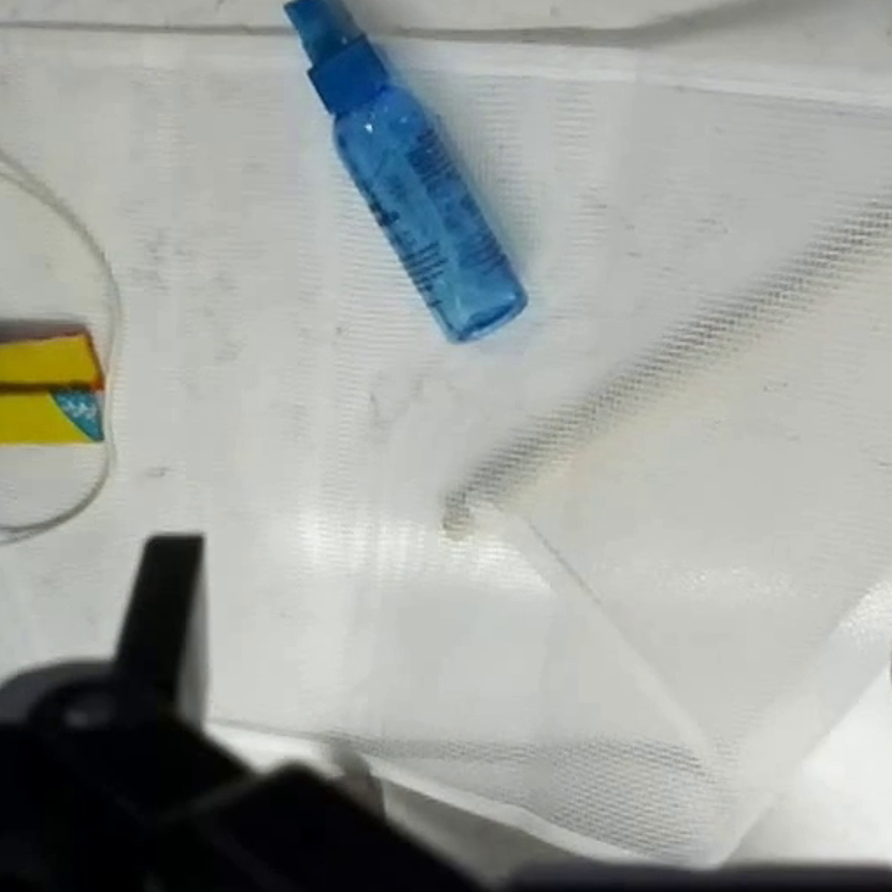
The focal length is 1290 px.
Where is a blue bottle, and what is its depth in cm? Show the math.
Pixel: (395, 153)
Opposite edges: (358, 185), (442, 137)
Size in pixels = √((442 - 358)² + (185 - 137)²) = 97 px
Real size ≈ 3.2 cm
Depth = focal length · real size / size in pixels = 1290 · 3.2 / 97 = 42.6 cm
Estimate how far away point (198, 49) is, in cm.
44.1
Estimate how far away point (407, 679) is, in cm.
53.1
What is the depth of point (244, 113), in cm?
44.6
